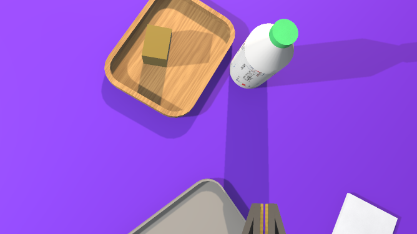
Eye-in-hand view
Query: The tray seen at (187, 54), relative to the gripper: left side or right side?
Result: left
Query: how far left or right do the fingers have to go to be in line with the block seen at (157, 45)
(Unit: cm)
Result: left: 15.1 cm
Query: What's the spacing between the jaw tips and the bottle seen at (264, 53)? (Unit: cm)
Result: 28.7 cm
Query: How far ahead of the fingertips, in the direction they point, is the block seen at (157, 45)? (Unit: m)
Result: 0.345 m
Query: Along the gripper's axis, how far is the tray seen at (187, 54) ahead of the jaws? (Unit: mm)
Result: 390 mm
